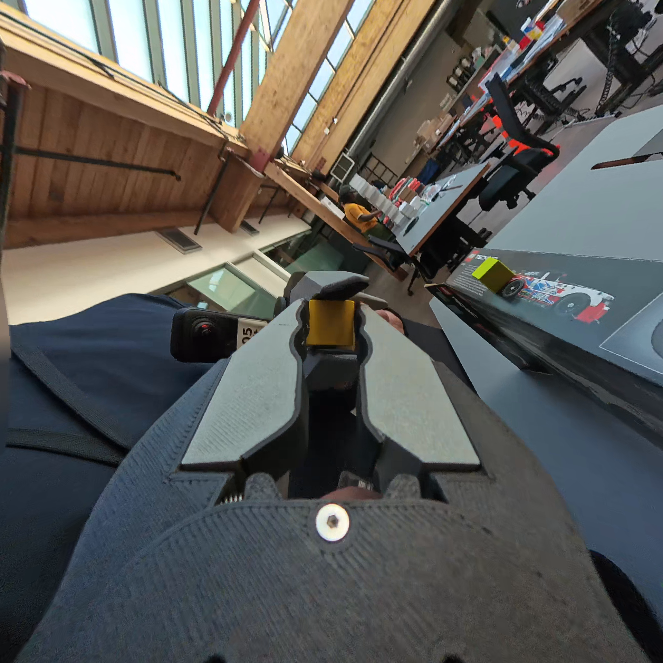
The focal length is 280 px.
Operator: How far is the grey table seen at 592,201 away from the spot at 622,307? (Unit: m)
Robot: 0.759 m
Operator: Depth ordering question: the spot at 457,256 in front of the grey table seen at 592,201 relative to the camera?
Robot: Nope
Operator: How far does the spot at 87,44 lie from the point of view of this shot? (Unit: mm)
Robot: 2740 mm
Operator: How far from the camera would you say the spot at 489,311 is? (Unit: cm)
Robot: 34.5 cm
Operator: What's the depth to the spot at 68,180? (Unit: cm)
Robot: 248.2 cm
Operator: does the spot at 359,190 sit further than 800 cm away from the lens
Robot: Nope
